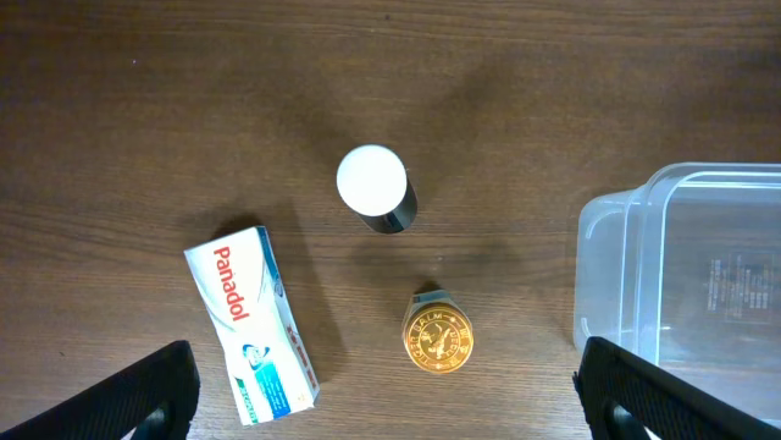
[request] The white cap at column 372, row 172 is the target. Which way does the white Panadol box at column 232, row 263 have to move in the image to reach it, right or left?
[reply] right
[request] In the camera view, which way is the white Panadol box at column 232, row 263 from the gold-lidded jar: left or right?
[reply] left
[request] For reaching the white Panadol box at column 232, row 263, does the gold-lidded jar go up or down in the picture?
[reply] up
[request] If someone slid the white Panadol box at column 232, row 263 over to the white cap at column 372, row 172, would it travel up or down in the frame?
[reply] up
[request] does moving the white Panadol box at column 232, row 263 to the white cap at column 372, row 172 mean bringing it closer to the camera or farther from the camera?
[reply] closer
